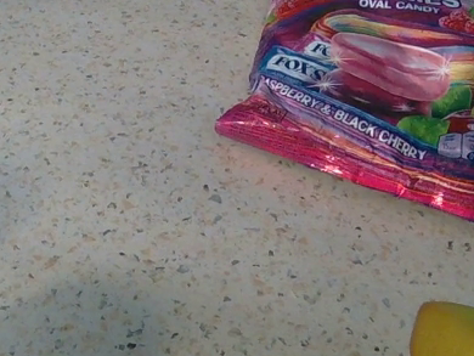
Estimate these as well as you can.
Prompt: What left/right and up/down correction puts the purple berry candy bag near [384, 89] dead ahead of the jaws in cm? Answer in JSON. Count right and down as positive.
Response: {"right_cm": 9.0, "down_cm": -0.8}

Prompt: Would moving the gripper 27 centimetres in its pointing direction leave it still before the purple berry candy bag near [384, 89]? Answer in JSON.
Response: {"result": false}

